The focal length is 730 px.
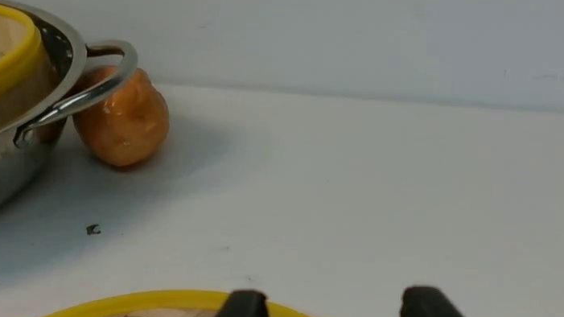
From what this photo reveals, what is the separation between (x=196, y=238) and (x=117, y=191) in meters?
0.072

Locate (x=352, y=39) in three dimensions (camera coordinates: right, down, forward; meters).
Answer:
(0.055, -0.093, 0.564)

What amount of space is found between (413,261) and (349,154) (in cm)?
11.9

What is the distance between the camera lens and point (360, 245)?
41.7 centimetres

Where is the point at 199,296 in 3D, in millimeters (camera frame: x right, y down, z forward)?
(-41, 69, 368)

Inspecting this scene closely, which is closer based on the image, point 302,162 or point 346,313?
point 346,313

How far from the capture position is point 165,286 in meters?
0.386

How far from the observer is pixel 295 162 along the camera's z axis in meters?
0.495

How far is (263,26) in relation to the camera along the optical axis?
0.569m

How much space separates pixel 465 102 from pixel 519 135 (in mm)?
61

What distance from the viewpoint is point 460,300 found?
378mm

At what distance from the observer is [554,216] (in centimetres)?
44.4

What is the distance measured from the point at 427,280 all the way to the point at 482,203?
0.090m

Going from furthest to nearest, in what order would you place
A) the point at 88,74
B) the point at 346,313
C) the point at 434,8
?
the point at 434,8 → the point at 88,74 → the point at 346,313

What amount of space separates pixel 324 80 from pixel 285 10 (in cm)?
6.5

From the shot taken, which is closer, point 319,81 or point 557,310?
point 557,310

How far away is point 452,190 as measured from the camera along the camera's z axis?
468 mm

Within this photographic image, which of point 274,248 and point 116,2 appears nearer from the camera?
point 274,248

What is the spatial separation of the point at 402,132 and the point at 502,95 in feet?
0.321

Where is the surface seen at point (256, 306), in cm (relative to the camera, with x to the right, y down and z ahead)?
(-0.4, 2.2, 10.7)

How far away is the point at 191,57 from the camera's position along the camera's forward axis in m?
0.594

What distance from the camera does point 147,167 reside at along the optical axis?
48.6cm

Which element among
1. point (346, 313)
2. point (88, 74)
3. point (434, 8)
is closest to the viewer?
point (346, 313)
